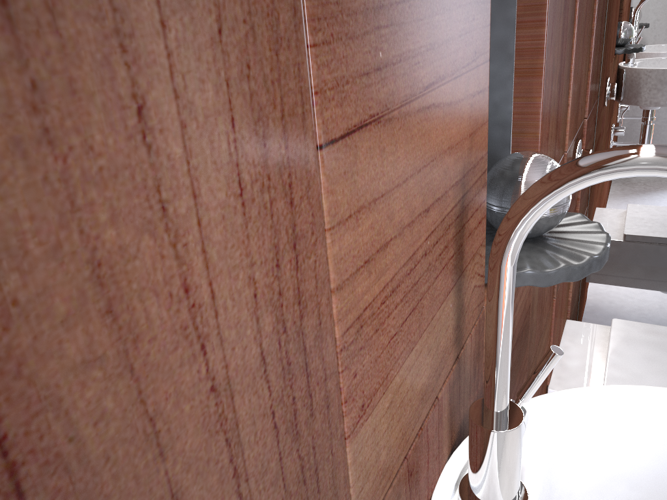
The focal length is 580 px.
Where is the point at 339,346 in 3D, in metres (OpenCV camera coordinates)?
(0.00, 0.05, 0.29)

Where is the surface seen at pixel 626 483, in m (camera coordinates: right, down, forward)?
(0.32, 0.25, 0.63)

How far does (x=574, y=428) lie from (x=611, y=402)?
47 mm

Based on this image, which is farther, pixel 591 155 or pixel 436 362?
pixel 436 362

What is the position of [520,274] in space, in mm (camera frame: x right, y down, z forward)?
(200, 26, 616)

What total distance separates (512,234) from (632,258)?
1.55 meters

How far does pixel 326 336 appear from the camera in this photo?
0.28 metres

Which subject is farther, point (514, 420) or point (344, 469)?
point (514, 420)

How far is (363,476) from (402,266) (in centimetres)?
13

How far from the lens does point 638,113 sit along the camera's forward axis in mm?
1566

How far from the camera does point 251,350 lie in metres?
0.22

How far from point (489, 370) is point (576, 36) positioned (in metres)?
0.83

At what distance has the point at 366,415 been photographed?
0.33 metres

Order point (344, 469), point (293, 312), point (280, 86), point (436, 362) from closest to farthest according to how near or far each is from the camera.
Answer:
point (280, 86), point (293, 312), point (344, 469), point (436, 362)

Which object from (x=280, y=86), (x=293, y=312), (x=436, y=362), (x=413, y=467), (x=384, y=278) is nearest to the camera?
(x=280, y=86)

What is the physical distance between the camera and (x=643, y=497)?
0.63m

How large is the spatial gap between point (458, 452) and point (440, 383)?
0.10m

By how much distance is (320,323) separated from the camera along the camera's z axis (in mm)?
270

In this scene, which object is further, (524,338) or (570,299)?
(570,299)

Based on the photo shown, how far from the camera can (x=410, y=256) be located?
0.37m

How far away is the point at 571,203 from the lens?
4.30ft

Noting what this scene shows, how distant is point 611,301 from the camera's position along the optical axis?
5.90ft
